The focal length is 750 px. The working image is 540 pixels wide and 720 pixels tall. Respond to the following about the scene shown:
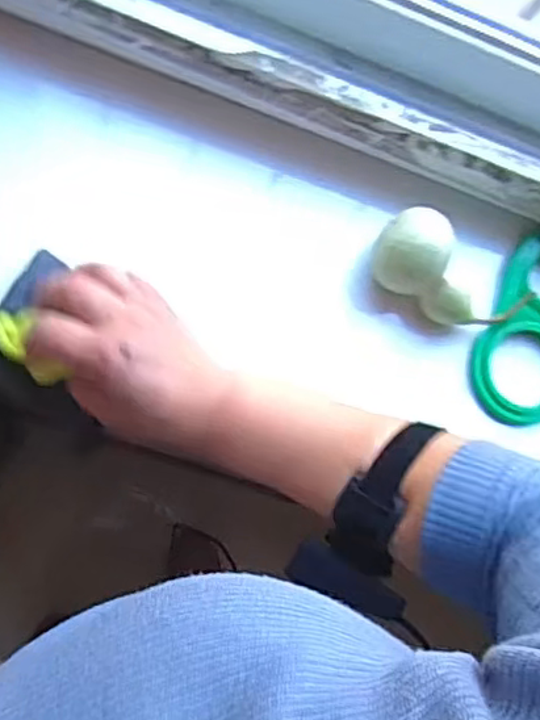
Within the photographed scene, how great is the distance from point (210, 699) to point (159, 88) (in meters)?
0.605

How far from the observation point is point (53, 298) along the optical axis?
0.465 m

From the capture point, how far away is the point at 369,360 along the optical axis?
77.8 centimetres

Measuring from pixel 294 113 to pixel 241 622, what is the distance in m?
0.414

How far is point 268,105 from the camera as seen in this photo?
0.572 meters

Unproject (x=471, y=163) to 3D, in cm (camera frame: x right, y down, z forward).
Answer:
(14.4, -13.8, 59.0)

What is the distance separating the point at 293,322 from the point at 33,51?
342 mm

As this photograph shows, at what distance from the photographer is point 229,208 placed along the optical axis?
0.778 m

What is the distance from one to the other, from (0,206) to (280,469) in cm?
39.4

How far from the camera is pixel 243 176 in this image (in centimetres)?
76.5

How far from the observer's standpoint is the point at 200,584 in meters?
0.289

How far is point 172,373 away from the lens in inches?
18.18

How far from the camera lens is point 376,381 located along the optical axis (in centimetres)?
77.7

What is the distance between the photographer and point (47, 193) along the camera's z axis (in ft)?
2.315

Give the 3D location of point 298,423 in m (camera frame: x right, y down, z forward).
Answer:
(0.016, 0.039, 0.446)

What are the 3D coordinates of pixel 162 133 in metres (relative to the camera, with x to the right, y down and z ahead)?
(-0.103, -0.206, 0.732)

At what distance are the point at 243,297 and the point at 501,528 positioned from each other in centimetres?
47.7
